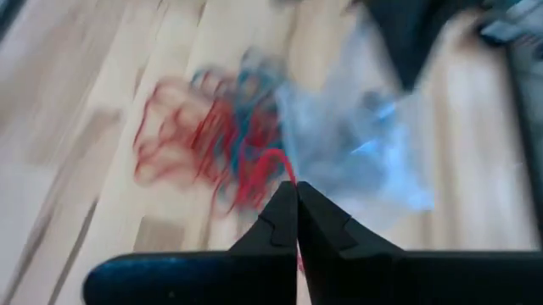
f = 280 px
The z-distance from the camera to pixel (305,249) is 8.5 centimetres.
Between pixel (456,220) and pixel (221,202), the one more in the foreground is pixel (221,202).
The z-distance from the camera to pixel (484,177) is 41.2 centimetres.
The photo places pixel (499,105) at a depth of 47.2 centimetres.
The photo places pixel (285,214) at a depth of 7.6 centimetres.
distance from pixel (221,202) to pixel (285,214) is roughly 23.2 centimetres
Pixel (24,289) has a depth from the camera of 23.3 centimetres.
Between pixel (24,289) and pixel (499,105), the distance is 67.8 centimetres.
